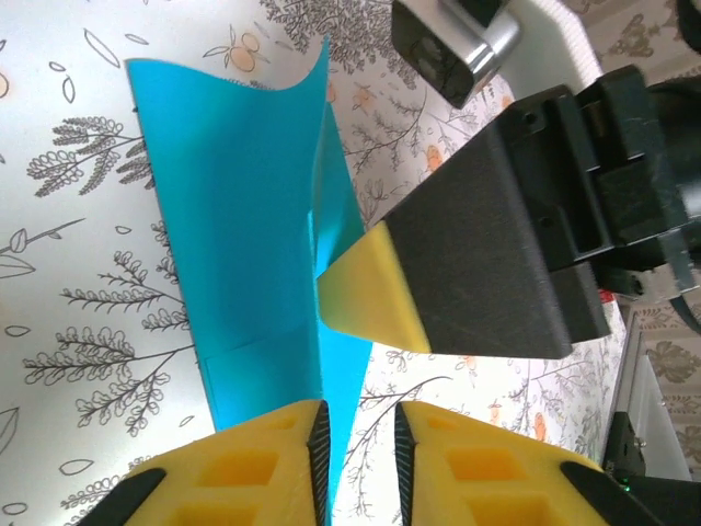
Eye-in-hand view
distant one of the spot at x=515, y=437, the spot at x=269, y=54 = spot at x=269, y=54
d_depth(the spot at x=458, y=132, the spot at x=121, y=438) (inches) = 7.6
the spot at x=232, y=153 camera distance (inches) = 6.3
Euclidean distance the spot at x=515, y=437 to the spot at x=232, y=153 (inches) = 5.3
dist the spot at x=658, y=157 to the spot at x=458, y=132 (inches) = 8.5
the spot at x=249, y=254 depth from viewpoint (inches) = 6.0
